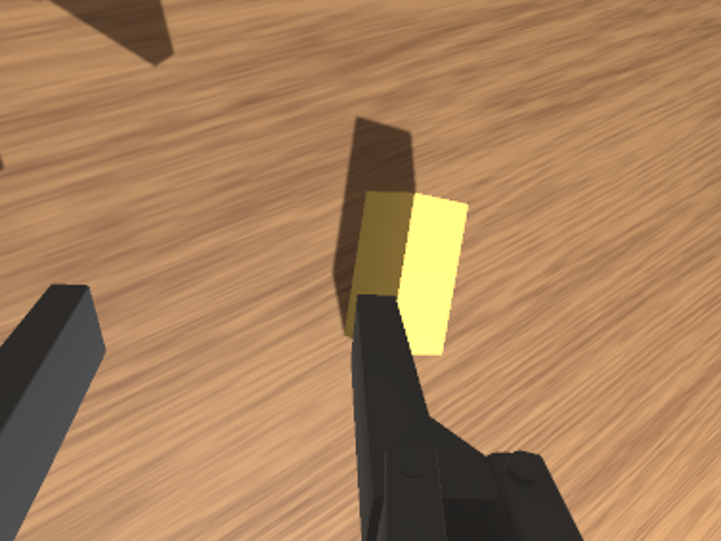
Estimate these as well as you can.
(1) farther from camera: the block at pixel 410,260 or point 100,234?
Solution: the block at pixel 410,260
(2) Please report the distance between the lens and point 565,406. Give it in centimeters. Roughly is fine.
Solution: 29 cm
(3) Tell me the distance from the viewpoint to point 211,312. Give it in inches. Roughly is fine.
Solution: 7 in
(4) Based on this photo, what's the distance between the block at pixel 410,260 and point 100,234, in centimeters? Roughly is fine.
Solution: 10 cm
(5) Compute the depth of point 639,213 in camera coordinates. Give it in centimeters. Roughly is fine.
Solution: 31 cm
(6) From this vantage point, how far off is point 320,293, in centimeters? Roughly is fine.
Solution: 19 cm
